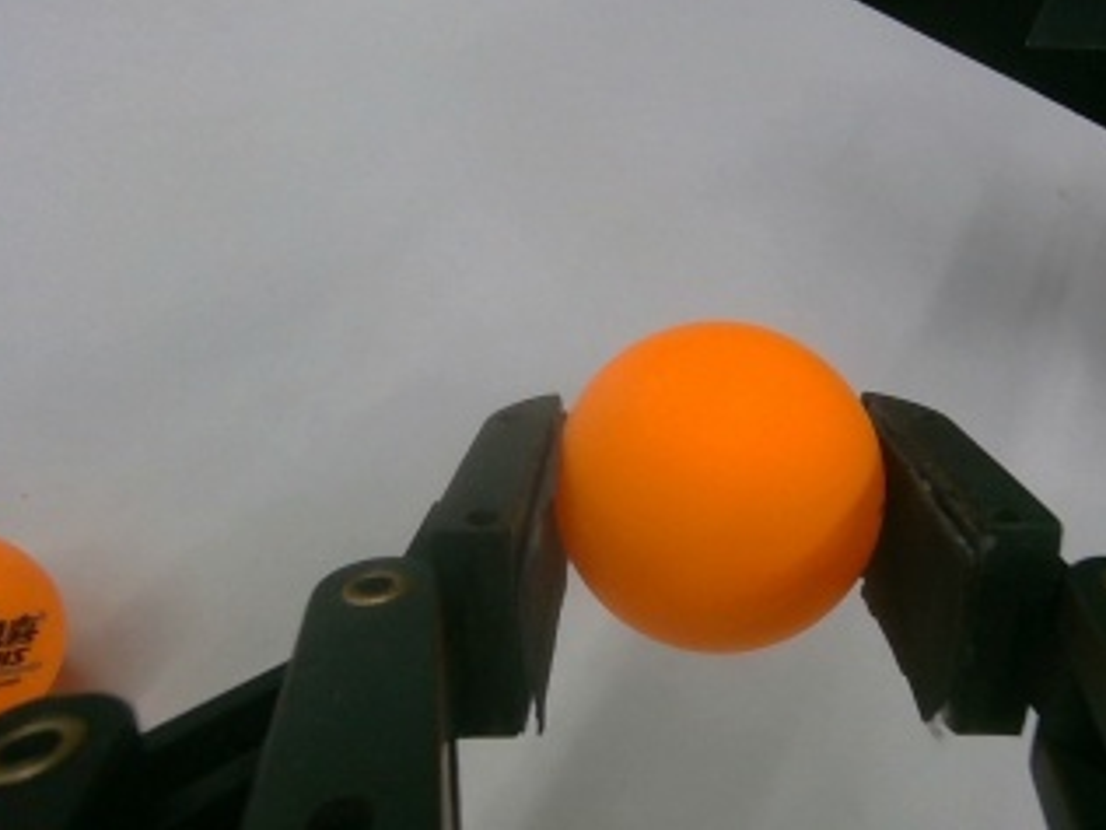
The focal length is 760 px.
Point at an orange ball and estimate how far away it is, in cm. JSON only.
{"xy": [722, 464], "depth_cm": 6.8}
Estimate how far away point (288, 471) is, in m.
0.18
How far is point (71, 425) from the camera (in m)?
0.17
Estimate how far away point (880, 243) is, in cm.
28.8
